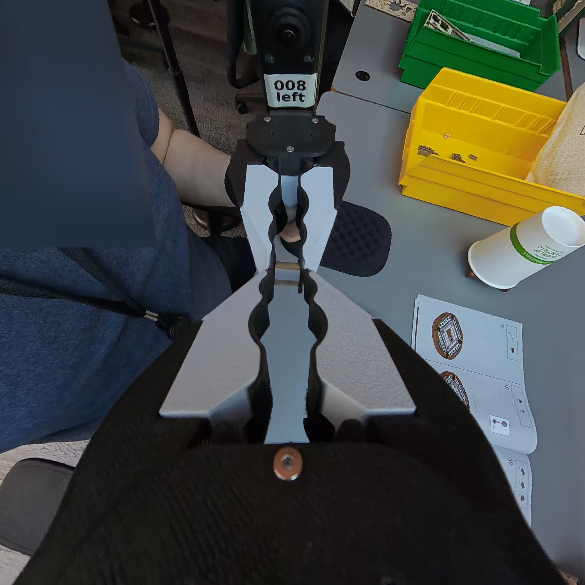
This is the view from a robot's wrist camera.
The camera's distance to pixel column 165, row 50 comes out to 60.3 cm.
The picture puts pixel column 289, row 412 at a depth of 33.5 cm.
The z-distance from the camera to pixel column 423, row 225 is 45.1 cm.
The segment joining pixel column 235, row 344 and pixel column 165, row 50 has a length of 85.5 cm.
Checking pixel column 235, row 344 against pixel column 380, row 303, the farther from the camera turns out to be pixel column 380, row 303.
